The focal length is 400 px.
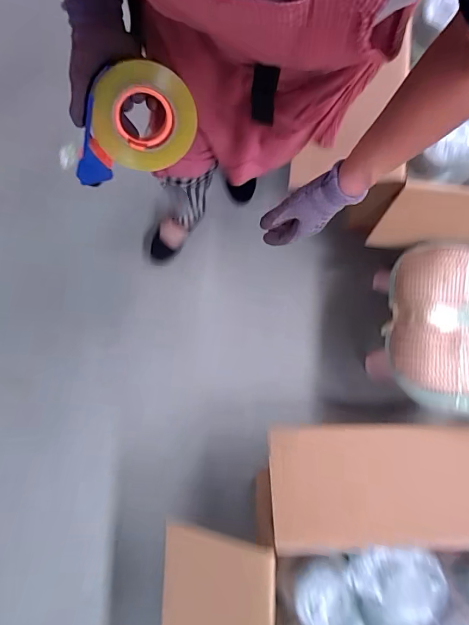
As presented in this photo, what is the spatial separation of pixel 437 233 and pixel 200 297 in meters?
0.694

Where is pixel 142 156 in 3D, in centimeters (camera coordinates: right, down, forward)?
(-12.0, -20.7, 51.9)

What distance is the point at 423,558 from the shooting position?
770mm

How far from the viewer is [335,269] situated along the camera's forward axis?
4.223ft

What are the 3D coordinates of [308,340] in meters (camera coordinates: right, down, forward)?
(0.235, 0.082, 1.278)

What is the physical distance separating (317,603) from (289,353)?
63.9cm

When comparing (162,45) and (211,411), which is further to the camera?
(211,411)

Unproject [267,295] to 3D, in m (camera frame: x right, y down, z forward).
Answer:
(0.109, -0.061, 1.297)

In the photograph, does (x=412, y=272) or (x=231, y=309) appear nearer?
(x=412, y=272)

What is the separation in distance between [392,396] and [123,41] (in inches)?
44.18

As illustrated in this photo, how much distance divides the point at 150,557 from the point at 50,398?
1.685 feet

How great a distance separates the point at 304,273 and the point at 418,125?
2.976 ft

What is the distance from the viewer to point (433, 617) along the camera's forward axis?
2.603ft

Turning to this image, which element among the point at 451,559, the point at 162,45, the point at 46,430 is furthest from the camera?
the point at 46,430

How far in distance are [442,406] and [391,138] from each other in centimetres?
72.5

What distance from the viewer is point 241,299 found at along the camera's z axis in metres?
1.286

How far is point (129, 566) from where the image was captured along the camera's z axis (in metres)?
1.146

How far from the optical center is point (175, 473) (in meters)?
1.192

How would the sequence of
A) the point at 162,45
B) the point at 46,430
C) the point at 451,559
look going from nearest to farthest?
1. the point at 162,45
2. the point at 451,559
3. the point at 46,430

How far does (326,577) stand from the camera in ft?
2.584

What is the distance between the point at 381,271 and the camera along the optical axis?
4.071ft

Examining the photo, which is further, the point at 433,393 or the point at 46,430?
the point at 46,430

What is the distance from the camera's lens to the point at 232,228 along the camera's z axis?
1.267 m
